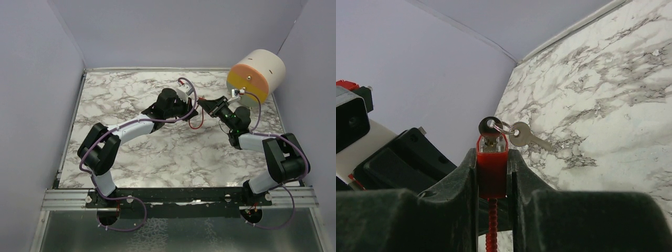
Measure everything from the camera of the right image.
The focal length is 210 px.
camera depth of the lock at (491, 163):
11.4 cm.
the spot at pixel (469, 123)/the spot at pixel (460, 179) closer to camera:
The spot at pixel (460, 179).
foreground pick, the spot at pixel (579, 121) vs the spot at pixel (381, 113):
The spot at pixel (579, 121).
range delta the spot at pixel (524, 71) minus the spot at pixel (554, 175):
35.5 cm.
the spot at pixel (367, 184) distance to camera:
15.6 cm.
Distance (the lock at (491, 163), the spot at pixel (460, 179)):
2.8 cm.
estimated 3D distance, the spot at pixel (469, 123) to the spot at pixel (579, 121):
51.6 cm.
